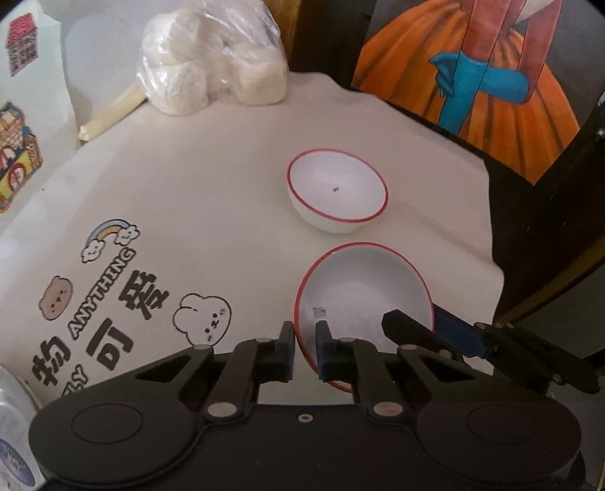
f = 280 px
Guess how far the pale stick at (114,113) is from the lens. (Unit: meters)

0.260

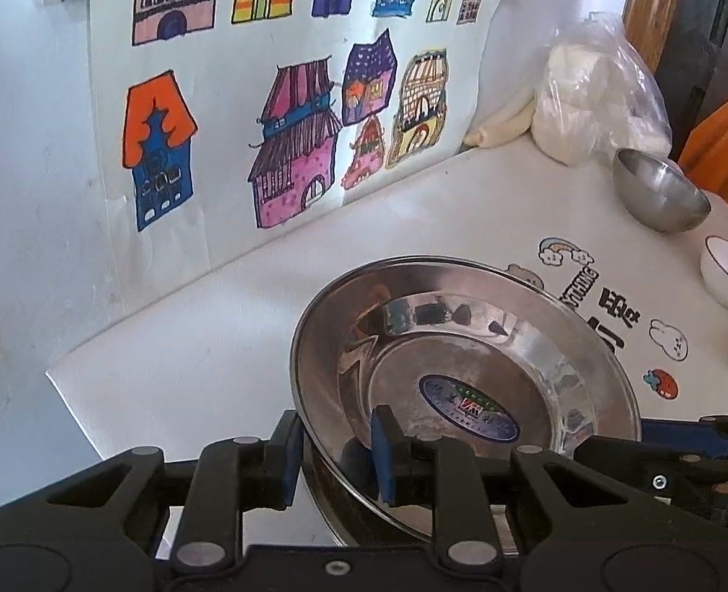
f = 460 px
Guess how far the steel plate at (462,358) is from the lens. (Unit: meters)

0.207

